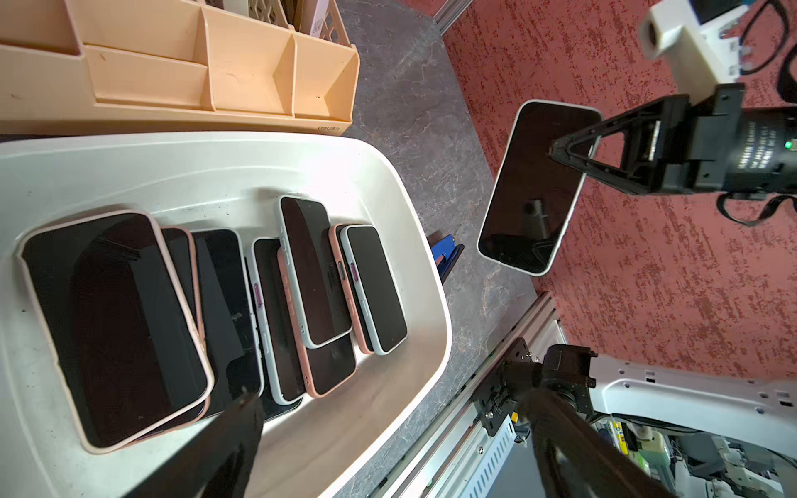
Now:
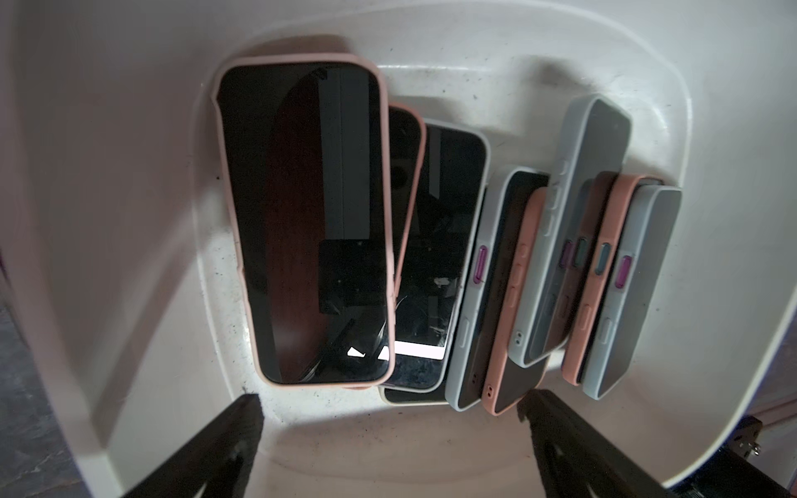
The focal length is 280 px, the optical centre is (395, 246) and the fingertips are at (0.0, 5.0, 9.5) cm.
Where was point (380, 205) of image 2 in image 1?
[168, 279]
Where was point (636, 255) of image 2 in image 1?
[354, 261]
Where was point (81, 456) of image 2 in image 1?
out of view
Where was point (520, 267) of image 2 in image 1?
[287, 289]
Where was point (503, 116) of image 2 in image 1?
[250, 219]
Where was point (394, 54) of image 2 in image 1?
[161, 205]
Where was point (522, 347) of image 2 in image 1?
[307, 333]
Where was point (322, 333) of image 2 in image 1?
[143, 380]
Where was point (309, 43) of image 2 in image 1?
[96, 211]
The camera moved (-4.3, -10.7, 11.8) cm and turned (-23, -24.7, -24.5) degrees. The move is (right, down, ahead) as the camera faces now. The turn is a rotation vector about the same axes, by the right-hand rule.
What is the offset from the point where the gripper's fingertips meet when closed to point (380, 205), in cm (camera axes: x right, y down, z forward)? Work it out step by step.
In image 1: (168, 279)
Lens distortion: small
Corrected for the turn = (168, 279) rotated by (23, 24.7, 24.5) degrees = (339, 107)
Parallax in y = 107 - 205 = -98 px
Pixels from centre = 107 - 246 = -139 px
Depth = (focal length * move down - pixels from centre * move ahead) / parallax = (280 * (-10.7) - (-139) * 11.8) / (-98) = (-2996 - (-1640.2)) / (-98) = -1355.8 / (-98) = 13.8 cm
Right of the camera = (x - centre x) * depth / focal length = (380 - 395) * 13.8 / 280 = -0.7 cm
Down from the camera = (y - centre y) * depth / focal length = (205 - 246) * 13.8 / 280 = -2.0 cm
Offset = (right, down, depth) - fingertips = (-0.7, -2.0, 13.8) - (0.0, 5.0, 9.5) = (-0.7, -7.0, 4.3) cm
Between the fingers? no
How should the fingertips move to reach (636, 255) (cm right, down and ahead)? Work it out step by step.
In image 1: (354, 261)
Lens distortion: small
Corrected for the turn = (354, 261) rotated by (23, 24.7, 24.5) degrees = (500, 152)
Parallax in x = 500 - 636 = -136 px
Pixels from centre = 500 - 395 = 105 px
Depth = (focal length * move right - pixels from centre * move ahead) / parallax = (280 * (-4.3) - 105 * 11.8) / (-136) = (-1204 - 1239) / (-136) = -2443 / (-136) = 18.0 cm
Right of the camera = (x - centre x) * depth / focal length = (636 - 395) * 18.0 / 280 = 15.5 cm
Down from the camera = (y - centre y) * depth / focal length = (255 - 246) * 18.0 / 280 = 0.6 cm
Offset = (right, down, depth) - fingertips = (15.5, 0.6, 18.0) - (0.0, 5.0, 9.5) = (15.5, -4.4, 8.5) cm
Between the fingers? no
